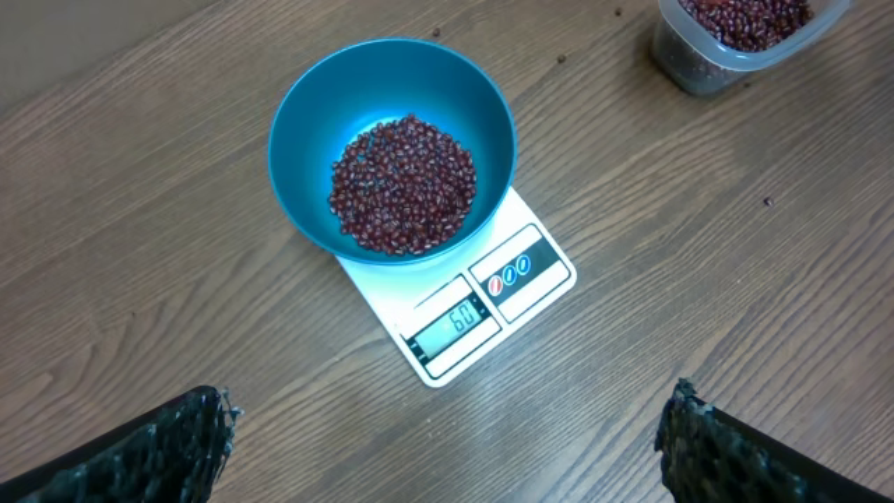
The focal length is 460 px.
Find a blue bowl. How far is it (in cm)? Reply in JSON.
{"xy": [393, 77], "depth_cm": 35.0}
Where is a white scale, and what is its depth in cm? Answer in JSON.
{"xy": [454, 301], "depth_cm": 36.0}
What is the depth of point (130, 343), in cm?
36.8
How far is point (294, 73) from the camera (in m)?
0.437
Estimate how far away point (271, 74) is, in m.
0.436
